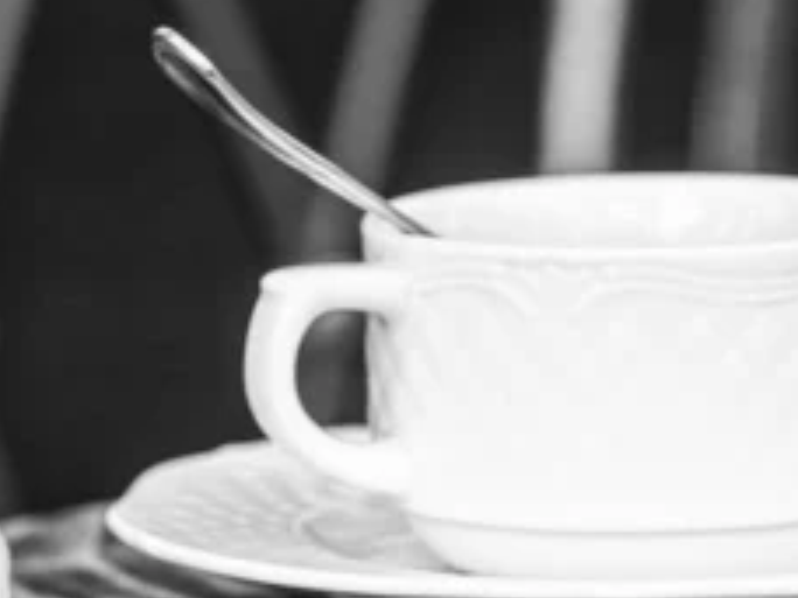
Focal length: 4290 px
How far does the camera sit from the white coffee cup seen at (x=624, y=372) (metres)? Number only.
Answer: 0.586
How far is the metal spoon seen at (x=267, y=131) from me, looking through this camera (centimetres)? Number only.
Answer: 62.2
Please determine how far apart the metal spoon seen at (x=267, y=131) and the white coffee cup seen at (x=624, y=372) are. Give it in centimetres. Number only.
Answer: 7.0
